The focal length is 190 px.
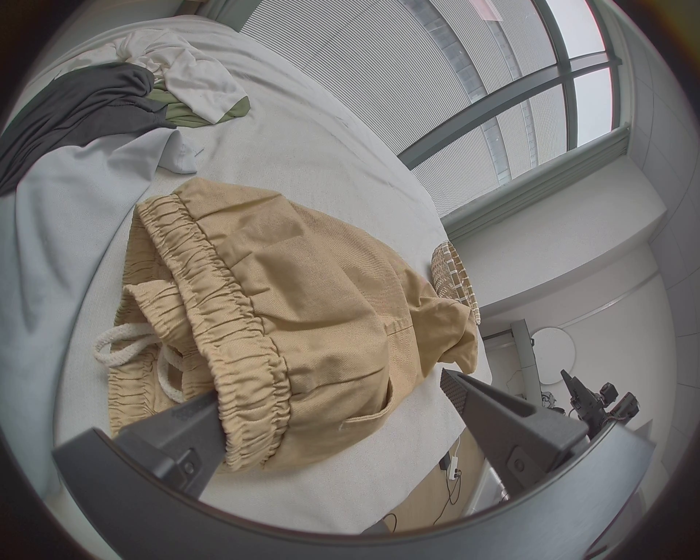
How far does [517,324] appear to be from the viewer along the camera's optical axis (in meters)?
1.586

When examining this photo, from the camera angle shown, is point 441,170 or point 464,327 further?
point 441,170

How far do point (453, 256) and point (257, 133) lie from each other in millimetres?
664

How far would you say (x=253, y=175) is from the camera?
20.6 centimetres

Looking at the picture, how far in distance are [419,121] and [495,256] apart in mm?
1388

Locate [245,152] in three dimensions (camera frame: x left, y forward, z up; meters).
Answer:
(0.142, 0.207, 0.175)

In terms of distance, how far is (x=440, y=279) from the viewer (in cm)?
46.6

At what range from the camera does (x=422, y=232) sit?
663mm

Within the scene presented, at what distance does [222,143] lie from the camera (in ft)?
0.599

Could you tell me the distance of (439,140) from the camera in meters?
1.033

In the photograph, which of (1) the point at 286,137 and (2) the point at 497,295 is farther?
(2) the point at 497,295

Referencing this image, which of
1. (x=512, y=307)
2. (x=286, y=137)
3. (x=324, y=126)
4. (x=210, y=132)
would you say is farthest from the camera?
(x=512, y=307)

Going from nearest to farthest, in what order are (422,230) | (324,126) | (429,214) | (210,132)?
(210,132), (324,126), (422,230), (429,214)

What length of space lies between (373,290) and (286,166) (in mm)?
230

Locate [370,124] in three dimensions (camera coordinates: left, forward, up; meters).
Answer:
(-0.139, 1.015, 1.023)

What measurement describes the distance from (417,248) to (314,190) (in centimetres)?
36.2

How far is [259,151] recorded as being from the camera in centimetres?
22.7

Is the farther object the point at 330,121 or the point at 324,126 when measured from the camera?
the point at 330,121

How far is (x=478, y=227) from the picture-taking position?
1.642 metres

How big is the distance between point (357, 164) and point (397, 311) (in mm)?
417

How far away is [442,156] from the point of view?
1.146 meters

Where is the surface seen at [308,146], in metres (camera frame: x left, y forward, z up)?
(0.080, 0.323, 0.265)

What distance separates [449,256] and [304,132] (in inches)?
18.02
